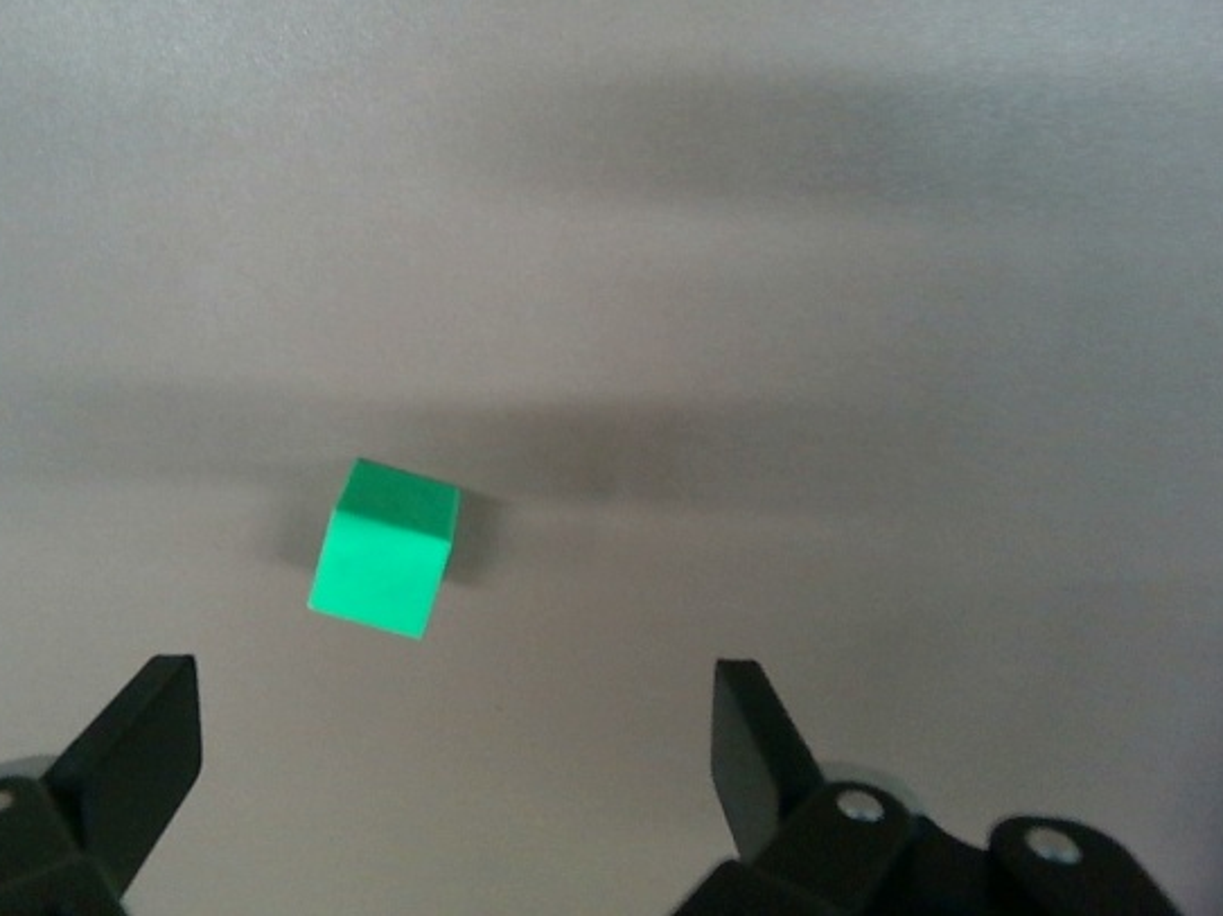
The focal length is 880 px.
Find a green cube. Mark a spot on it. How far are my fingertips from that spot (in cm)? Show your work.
Where the fingertips would meet: at (459, 714), depth ≈ 16.4 cm
Green cube: at (396, 520), depth ≈ 25.2 cm
Forward = object depth - fingertip depth = 25.2 - 16.4 = 8.8 cm
Right of the fingertips ≈ -2.4 cm
Down from the fingertips ≈ -2.3 cm
Straight-line distance = sqrt(forward^2 + right^2 + down^2) = sqrt(8.8^2 + (-2.4)^2 + (-2.3)^2) = 9.4 cm
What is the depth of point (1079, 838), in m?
0.095
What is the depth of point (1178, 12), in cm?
22.4
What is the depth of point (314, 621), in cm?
30.0
